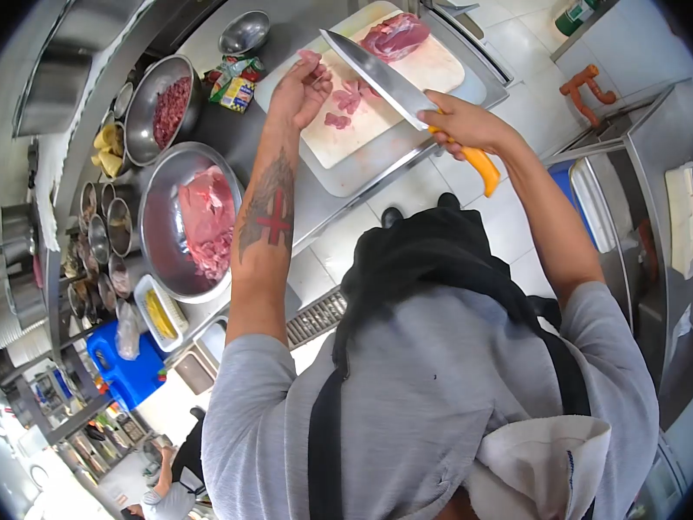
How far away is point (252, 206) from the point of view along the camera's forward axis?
34.3 cm

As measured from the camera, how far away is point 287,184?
362mm

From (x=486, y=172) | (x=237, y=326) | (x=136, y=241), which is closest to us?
(x=237, y=326)

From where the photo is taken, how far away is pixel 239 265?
33.8cm

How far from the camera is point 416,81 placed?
415 millimetres

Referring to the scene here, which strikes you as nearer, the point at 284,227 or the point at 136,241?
the point at 284,227

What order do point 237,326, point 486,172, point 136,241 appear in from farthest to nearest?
point 136,241, point 486,172, point 237,326

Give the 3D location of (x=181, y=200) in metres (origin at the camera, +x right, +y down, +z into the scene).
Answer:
(-0.374, -0.138, 0.509)

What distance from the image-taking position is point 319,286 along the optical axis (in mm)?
1585

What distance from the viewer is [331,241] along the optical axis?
4.877 ft

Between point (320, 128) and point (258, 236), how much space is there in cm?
27.0

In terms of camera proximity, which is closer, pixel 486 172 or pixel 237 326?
pixel 237 326

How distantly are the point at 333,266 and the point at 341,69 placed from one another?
1181 mm

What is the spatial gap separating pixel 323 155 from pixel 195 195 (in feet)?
0.948

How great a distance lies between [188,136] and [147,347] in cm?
72.8

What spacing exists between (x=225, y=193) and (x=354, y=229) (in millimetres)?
987

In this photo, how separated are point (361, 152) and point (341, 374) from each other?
1.333ft

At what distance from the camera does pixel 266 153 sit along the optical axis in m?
0.343

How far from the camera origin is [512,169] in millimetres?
284

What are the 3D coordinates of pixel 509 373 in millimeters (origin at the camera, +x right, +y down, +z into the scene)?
(131, 89, 168)

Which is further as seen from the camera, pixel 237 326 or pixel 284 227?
pixel 284 227

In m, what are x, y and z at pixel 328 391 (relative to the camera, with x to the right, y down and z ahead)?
(-0.015, 0.108, 0.200)

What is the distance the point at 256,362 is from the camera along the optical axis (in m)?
0.242
